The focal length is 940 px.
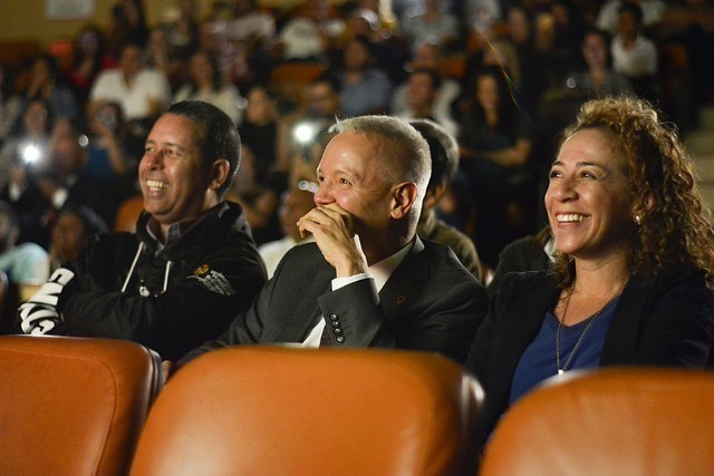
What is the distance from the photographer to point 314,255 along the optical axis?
179cm

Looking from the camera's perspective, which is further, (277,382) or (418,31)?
(418,31)

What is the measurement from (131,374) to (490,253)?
262cm

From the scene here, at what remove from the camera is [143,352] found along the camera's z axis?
1.14 metres

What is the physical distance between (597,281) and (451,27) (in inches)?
170

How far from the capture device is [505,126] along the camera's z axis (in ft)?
13.0

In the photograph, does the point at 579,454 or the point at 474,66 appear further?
the point at 474,66

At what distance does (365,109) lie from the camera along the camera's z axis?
15.1 ft

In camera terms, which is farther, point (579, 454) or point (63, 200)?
point (63, 200)

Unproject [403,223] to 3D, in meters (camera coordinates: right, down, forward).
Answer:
(0.08, -0.03, 1.72)

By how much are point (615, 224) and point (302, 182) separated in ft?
5.70

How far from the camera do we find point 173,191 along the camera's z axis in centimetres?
208

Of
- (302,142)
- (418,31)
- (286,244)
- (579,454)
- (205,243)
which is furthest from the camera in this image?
(418,31)

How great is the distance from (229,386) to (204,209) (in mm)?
1165

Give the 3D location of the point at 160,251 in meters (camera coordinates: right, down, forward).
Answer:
(-0.43, 0.03, 2.06)

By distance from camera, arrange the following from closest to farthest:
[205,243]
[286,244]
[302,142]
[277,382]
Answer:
[277,382], [205,243], [286,244], [302,142]

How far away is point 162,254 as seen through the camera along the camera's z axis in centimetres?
203

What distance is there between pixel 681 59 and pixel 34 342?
3.98 meters

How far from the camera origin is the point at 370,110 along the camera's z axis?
14.8ft

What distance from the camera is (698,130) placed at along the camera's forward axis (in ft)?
14.6

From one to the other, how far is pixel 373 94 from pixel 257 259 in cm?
279

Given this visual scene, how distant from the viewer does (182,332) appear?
1893 millimetres

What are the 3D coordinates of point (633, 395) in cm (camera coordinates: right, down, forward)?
(24, 13, 80)
